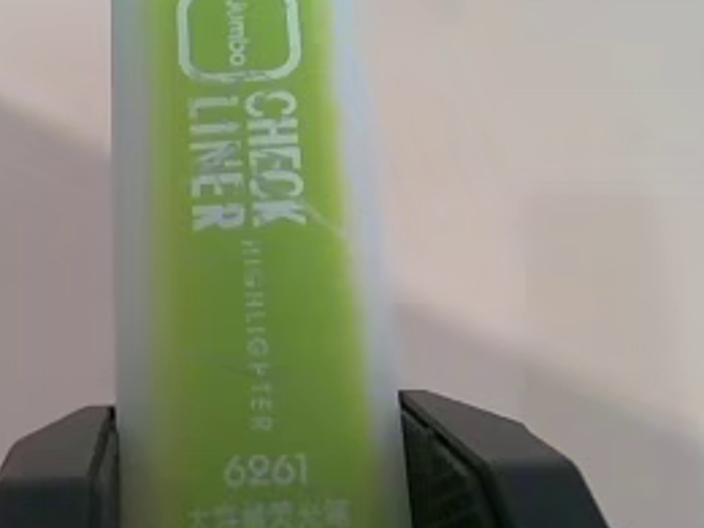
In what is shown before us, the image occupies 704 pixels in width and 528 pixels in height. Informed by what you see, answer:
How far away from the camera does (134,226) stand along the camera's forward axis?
0.306 feet

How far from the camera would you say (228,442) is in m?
0.09

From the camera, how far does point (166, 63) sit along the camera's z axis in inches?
3.84

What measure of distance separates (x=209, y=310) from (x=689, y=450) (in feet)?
0.42

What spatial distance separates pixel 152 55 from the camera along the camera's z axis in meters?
0.10

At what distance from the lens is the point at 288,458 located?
0.283ft

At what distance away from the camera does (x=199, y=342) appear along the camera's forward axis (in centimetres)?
8.8

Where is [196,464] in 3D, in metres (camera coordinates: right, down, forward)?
(-0.013, 0.016, 0.085)

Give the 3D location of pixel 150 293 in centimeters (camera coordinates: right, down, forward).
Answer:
(-1.7, 0.3, 9.0)

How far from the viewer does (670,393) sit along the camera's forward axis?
0.20 m

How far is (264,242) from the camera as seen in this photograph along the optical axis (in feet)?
0.30

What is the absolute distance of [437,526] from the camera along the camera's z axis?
81mm

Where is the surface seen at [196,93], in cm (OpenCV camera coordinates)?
(-1.4, -1.5, 9.6)
